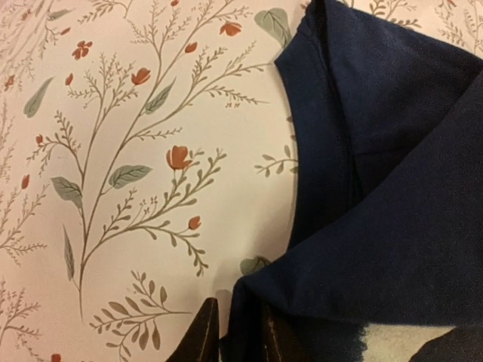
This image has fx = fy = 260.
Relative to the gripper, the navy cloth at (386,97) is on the right.
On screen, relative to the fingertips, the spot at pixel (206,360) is lower.
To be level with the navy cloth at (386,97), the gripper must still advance 0.05 metres.
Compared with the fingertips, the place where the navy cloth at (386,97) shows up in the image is higher.
